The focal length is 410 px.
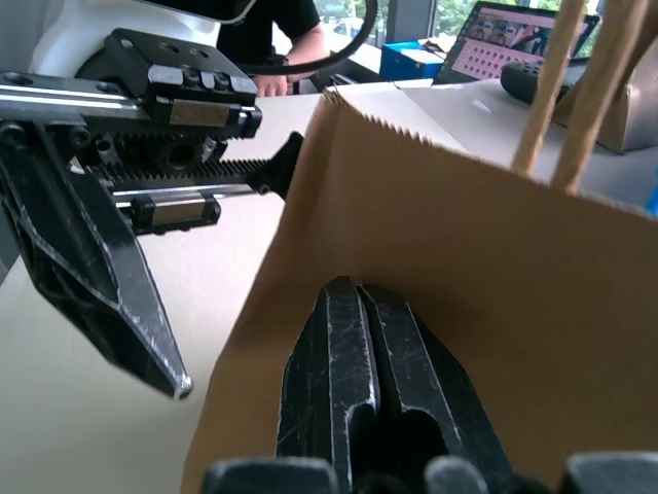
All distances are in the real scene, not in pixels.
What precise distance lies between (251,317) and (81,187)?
0.056m

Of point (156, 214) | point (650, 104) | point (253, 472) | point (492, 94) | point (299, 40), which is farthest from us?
point (299, 40)

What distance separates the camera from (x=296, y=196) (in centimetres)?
10.4

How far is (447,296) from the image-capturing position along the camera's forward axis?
0.266 feet

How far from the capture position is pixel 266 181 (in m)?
0.151

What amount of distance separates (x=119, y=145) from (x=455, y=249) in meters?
0.099

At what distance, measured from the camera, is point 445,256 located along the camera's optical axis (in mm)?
82

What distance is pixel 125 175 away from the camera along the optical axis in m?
0.116

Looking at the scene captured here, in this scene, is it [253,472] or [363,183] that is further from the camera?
[363,183]

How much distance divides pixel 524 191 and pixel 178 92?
0.325 ft

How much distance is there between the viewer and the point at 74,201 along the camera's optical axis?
0.293ft

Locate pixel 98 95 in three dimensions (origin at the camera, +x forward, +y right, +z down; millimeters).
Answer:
(110, -62, -41)

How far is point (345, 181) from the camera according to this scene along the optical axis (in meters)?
0.096

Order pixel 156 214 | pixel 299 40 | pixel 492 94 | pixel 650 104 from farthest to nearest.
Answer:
1. pixel 299 40
2. pixel 492 94
3. pixel 650 104
4. pixel 156 214

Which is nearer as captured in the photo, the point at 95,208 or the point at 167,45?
the point at 95,208

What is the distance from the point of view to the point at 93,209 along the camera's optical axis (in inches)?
3.55

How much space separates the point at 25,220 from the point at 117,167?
0.118ft

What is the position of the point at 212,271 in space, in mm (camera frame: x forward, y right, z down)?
(252, -69, 15)

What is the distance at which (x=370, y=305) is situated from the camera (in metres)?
0.078

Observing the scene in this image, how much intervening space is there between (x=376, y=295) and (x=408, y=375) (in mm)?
21

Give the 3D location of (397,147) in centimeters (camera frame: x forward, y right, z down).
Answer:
(8.5, 1.6, -2.1)

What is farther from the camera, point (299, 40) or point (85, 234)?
point (299, 40)
